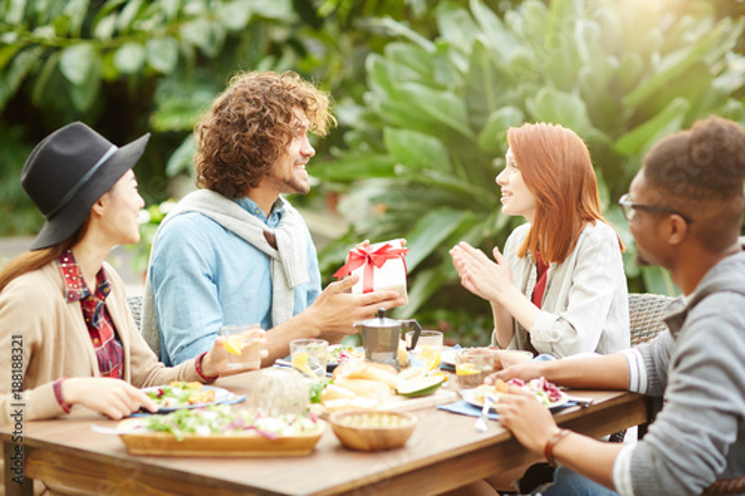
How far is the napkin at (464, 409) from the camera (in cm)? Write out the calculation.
Endpoints: (437, 406), (498, 417)
Actual size: about 16.1 cm
Size in the image = sqrt((498 - 437)^2 + (417 - 406)^2) = 62 px
Focal length: about 880 px
Distance from the camera = focal length * actual size / size in the image = 880 * 16.1 / 62 = 228.5 cm
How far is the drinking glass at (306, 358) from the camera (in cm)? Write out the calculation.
Endpoints: (312, 338), (312, 377)
Actual size: about 11.6 cm
Size in the image = 377 - 338 = 39 px
Distance from the camera = focal length * actual size / size in the image = 880 * 11.6 / 39 = 261.7 cm
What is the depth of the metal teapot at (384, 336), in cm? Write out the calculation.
Endpoints: (356, 324), (417, 342)
Actual size: about 19.3 cm
Size in the image = sqrt((417 - 356)^2 + (342 - 324)^2) = 64 px
Distance from the camera = focal length * actual size / size in the image = 880 * 19.3 / 64 = 265.4 cm
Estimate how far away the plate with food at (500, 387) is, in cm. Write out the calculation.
Endpoints: (461, 394), (569, 396)
Actual size: about 29.1 cm
Size in the image = sqrt((569 - 461)^2 + (396 - 394)^2) = 108 px
Distance from the camera = focal length * actual size / size in the image = 880 * 29.1 / 108 = 237.1 cm
